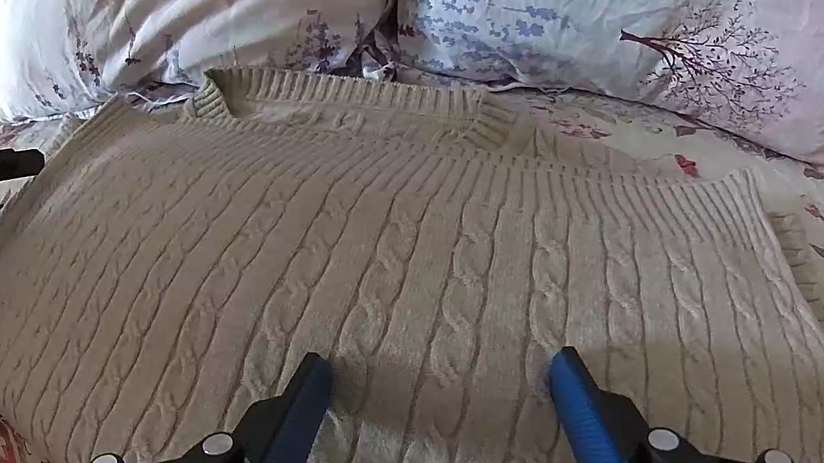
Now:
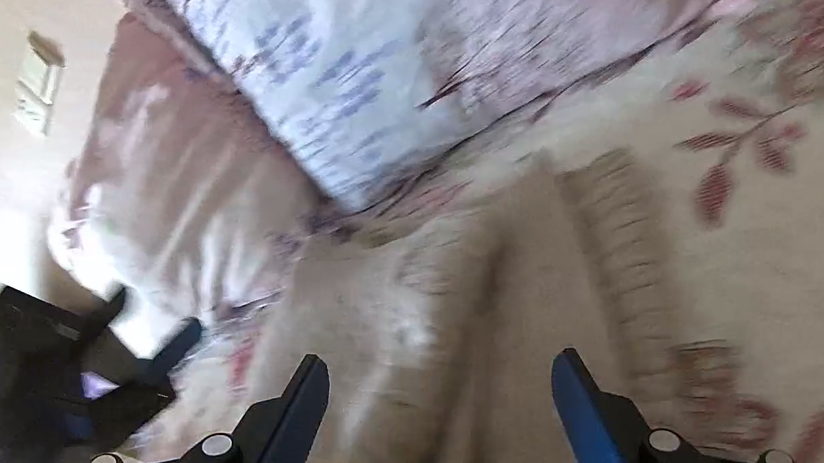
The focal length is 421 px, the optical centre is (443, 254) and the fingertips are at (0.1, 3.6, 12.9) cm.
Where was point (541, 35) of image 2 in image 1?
[759, 83]
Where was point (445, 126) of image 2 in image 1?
[618, 70]
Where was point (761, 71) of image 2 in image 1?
out of view
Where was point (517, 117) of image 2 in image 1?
[661, 117]
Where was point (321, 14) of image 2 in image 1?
out of view
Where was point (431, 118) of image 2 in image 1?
[619, 52]
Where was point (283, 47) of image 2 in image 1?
out of view
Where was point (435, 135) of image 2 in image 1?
[601, 68]
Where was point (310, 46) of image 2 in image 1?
out of view
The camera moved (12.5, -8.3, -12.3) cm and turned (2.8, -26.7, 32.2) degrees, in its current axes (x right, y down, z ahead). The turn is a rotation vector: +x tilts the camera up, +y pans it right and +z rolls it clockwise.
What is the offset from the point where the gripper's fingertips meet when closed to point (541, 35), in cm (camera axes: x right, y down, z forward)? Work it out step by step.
Match in image 1: (759, 83)
Lens distortion: too large to triangulate
Depth by eye ≈ 23.4 cm
Right of the camera ≈ 6.2 cm
Down from the camera ≈ -13.7 cm
From the fingertips = (right, down, depth) − fingertips = (6.2, -13.7, 23.4) − (0.1, 3.6, 12.9) = (6.1, -17.3, 10.5) cm
Between the fingers? no
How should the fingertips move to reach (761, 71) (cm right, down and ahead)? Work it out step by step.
Match in image 1: out of view, so can't triangulate
Depth by eye ≈ 17.6 cm
Right of the camera ≈ 18.7 cm
Down from the camera ≈ -10.7 cm
From the fingertips = (right, down, depth) − fingertips = (18.7, -10.7, 17.6) − (0.1, 3.6, 12.9) = (18.6, -14.3, 4.7) cm
Between the fingers? no
